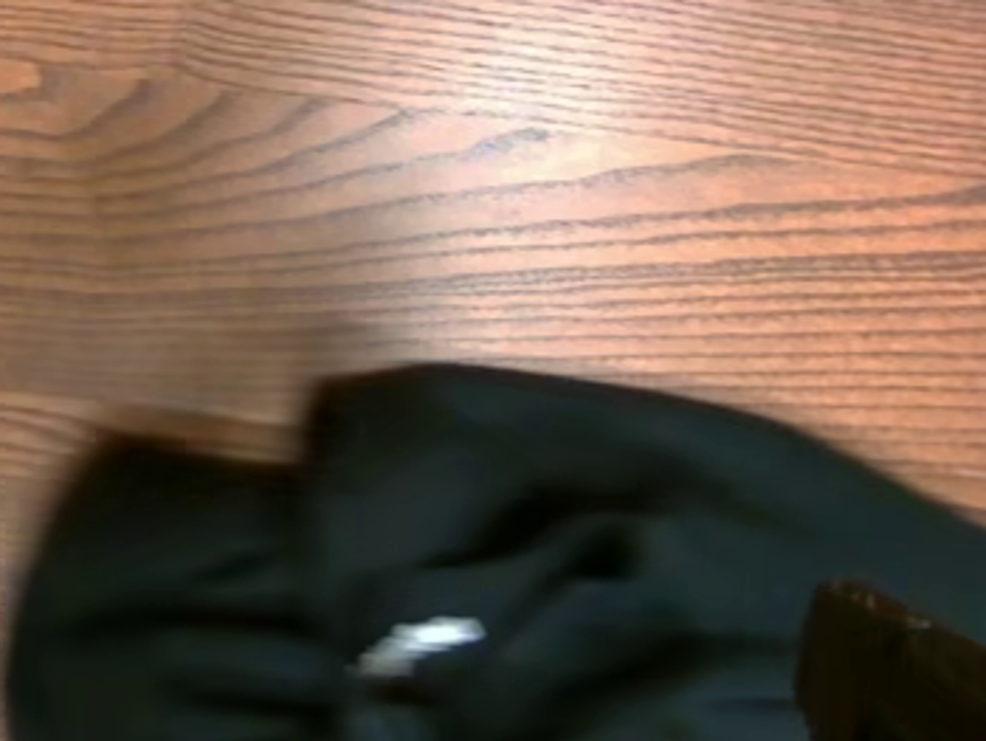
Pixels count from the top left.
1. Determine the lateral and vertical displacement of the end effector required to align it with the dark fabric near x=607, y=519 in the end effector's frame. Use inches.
Right: 4 in, down: 6 in.
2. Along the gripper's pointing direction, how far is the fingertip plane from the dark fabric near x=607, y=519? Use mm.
206 mm.
